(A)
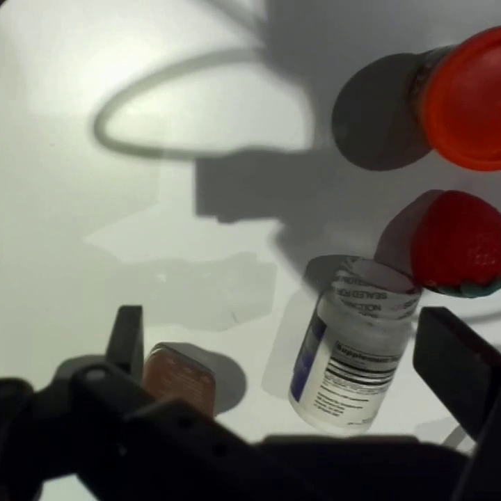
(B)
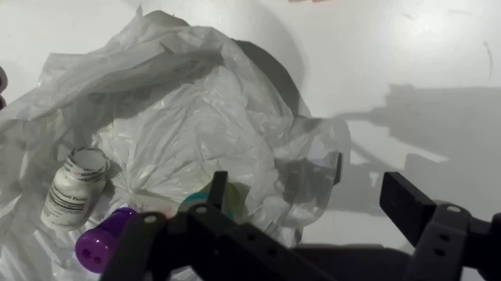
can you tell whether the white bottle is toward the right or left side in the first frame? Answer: right
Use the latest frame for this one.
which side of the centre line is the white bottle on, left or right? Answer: left
